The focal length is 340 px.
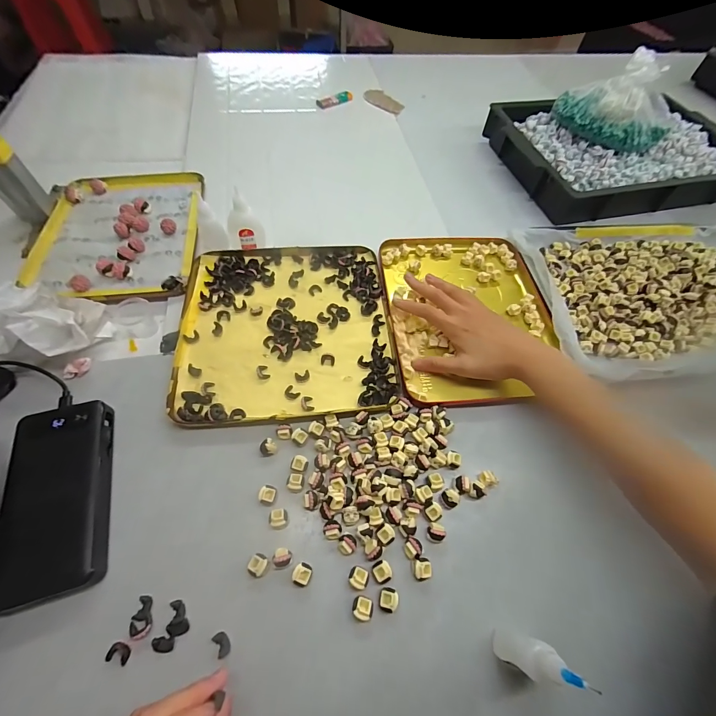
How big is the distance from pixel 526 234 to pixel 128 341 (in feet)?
1.819

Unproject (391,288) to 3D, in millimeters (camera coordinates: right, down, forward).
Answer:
(45, -94, 456)

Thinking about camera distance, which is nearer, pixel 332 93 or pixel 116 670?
pixel 116 670

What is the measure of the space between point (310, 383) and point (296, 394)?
0.021m

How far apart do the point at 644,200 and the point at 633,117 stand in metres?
0.129

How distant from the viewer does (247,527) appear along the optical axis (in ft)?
0.998

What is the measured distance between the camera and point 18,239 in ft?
1.564

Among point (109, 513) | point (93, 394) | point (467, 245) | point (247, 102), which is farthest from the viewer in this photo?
point (247, 102)

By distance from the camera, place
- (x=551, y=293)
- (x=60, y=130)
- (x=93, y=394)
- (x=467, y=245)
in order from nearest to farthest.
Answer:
(x=93, y=394) → (x=551, y=293) → (x=467, y=245) → (x=60, y=130)

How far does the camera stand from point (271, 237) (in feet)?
1.610

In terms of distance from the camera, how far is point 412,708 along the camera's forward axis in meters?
0.252

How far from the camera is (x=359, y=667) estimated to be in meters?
0.261

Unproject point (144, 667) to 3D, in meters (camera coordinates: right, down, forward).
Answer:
(-0.158, 0.229, 0.251)

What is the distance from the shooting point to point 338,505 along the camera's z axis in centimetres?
29.7

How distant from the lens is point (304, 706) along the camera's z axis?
9.72 inches

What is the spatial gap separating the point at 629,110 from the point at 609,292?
32.4 cm

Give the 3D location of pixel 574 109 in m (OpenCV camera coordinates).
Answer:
(0.357, -0.409, 0.558)

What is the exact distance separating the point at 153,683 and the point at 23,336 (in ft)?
1.020

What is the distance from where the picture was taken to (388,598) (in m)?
0.274

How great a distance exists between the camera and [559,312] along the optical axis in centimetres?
41.6

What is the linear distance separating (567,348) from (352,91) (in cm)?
70.6

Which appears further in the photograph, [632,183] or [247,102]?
[247,102]

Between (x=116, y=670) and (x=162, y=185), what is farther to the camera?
(x=162, y=185)
